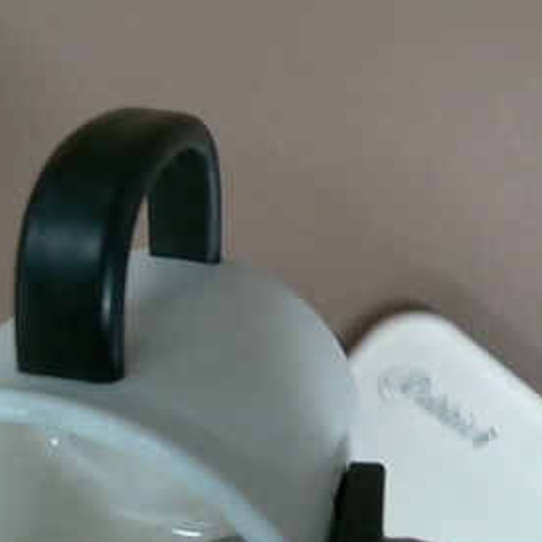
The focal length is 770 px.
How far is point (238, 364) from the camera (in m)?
0.14
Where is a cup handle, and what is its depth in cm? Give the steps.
Pixel: (133, 155)
Opposite edges: (104, 381), (134, 109)
Span in pixels = √((134 - 104)² + (381 - 109)²) = 274 px
True span ≈ 4.5 cm
Depth = focal length · true span / span in pixels = 770 · 4.5 / 274 = 12.6 cm
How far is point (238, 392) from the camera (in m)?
0.13
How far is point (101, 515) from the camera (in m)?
0.19
